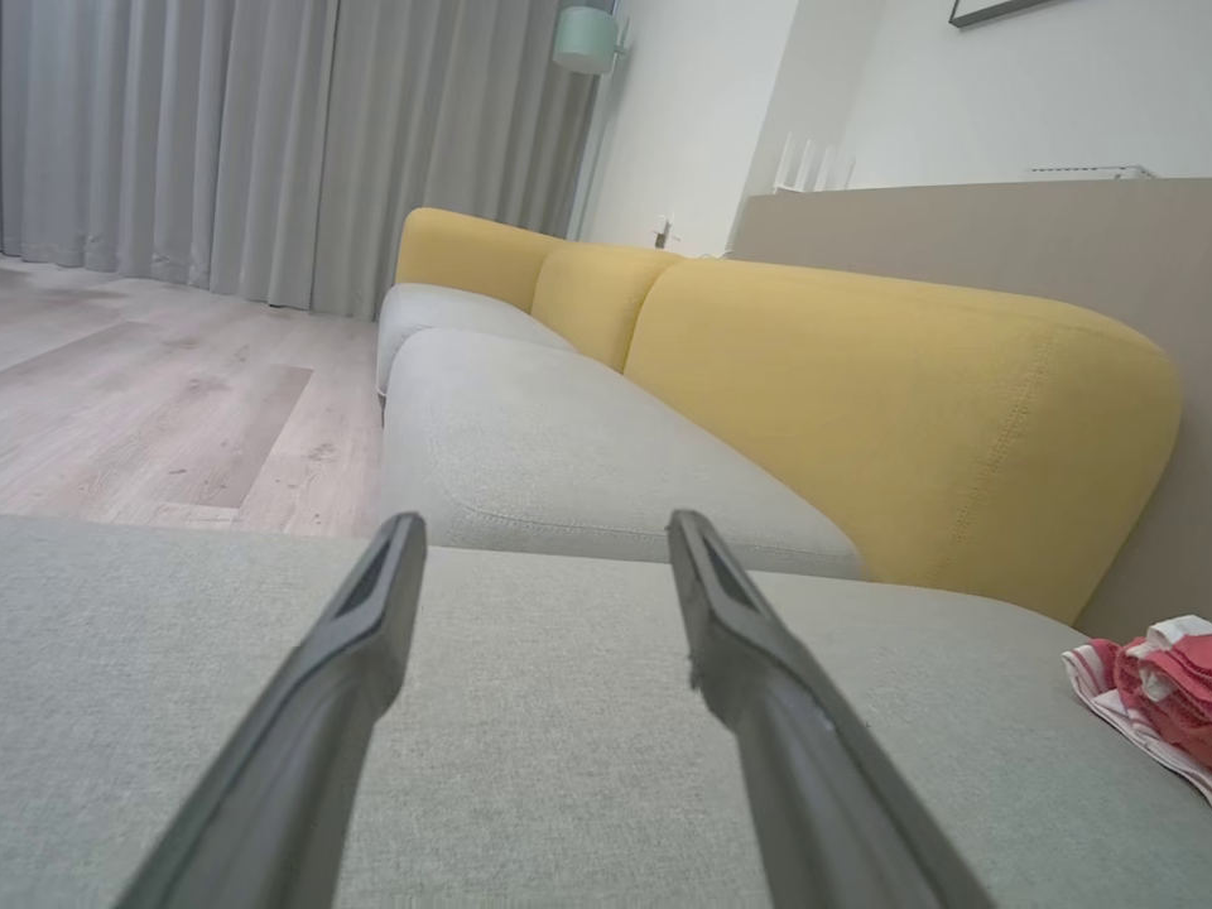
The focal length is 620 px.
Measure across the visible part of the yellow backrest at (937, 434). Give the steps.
True size ≈ 110.0 cm
Opposite edges: (625, 365), (1156, 483)
Size in pixels = sqrt((1156 - 625)^2 + (483 - 365)^2) = 544 px
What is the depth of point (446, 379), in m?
1.04
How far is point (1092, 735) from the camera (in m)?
0.38
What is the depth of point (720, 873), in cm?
22.4
